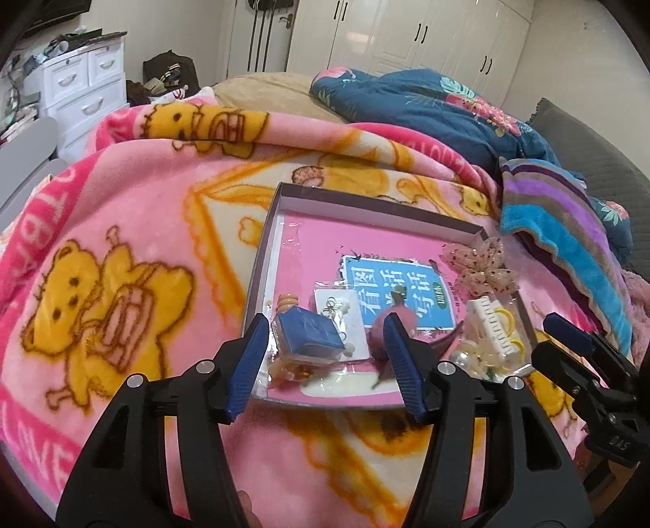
The distance between the camera and the point at (x=124, y=274) comes out to nineteen centimetres.
Comparing the point at (x=365, y=232) and the point at (x=307, y=471), the more distant object is the point at (x=365, y=232).
A straight line from the point at (x=354, y=453) to the point at (x=263, y=305) would be fourteen centimetres long.
Taking the point at (x=354, y=453) as the reference, the point at (x=219, y=173) is farther away by eighteen centimetres.
Going straight from the point at (x=124, y=274) to the point at (x=307, y=471) covers twenty-four centimetres.
The distance from the camera to the point at (x=170, y=177) is twenty-nine centimetres.
From the look of it, the point at (x=263, y=305) is twenty-one centimetres from the camera.
